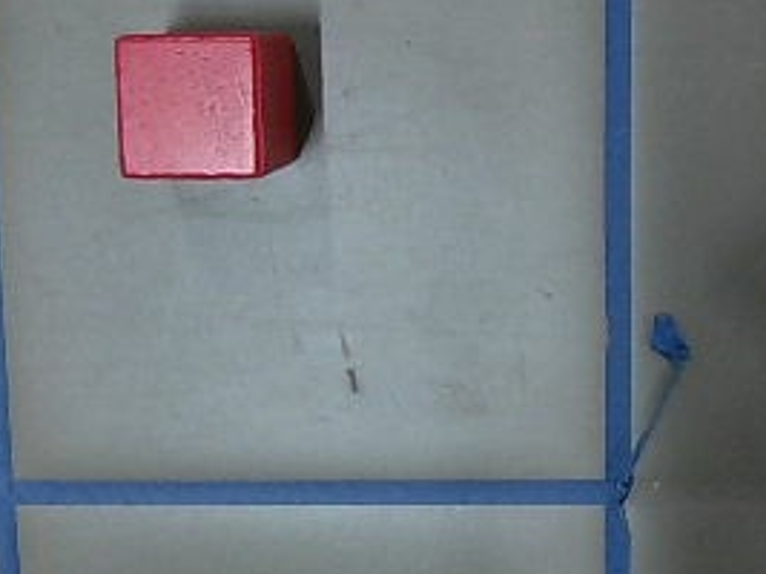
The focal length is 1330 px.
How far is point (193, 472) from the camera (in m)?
0.512
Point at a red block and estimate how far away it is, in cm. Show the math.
Pixel: (210, 104)
Opposite edges: (119, 107), (302, 107)
Size in the image = 302 − 119 = 183 px
Actual size ≈ 6.6 cm
Distance from the camera = focal length × actual size / size in the image = 1330 × 6.6 / 183 = 48.0 cm
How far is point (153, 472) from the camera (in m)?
0.512
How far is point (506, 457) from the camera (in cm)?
50.9
